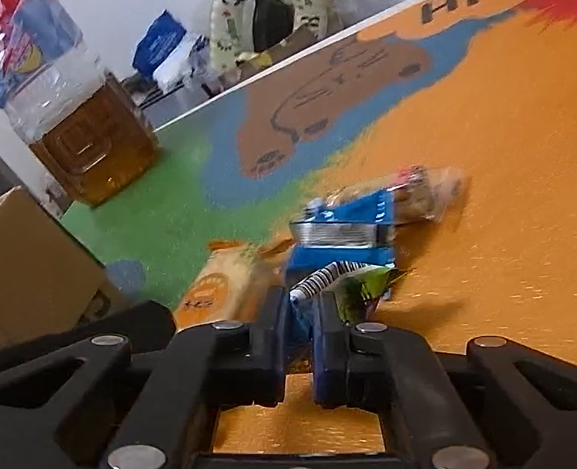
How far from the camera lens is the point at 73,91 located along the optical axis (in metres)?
0.457

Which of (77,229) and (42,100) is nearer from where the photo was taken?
(42,100)

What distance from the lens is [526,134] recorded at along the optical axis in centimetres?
23.0

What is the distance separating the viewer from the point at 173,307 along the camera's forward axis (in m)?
0.300

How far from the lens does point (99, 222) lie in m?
0.481

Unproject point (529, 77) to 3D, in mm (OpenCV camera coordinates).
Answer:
(124, -78, 256)

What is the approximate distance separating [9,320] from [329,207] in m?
0.173

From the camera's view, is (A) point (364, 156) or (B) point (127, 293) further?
(B) point (127, 293)

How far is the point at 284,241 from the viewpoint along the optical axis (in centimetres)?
28.3

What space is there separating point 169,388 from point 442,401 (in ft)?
0.130

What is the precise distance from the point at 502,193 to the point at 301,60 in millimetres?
310

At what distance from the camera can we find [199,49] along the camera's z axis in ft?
5.746

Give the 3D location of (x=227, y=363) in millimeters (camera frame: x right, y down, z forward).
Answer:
(-11, 23, 97)

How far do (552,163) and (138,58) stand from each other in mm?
2008

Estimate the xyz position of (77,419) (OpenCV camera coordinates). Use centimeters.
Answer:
(-3.0, 2.7, 7.3)

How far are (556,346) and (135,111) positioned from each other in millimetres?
447

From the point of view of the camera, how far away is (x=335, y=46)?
0.457 metres

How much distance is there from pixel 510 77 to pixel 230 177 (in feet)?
0.660

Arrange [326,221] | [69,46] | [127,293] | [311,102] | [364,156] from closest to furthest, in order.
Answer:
1. [326,221]
2. [364,156]
3. [127,293]
4. [311,102]
5. [69,46]

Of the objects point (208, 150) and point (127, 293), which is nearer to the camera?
point (127, 293)

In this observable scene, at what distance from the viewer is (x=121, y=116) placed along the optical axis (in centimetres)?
48.7

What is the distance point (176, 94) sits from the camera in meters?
2.237

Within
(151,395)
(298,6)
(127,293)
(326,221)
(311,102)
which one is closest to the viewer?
(151,395)
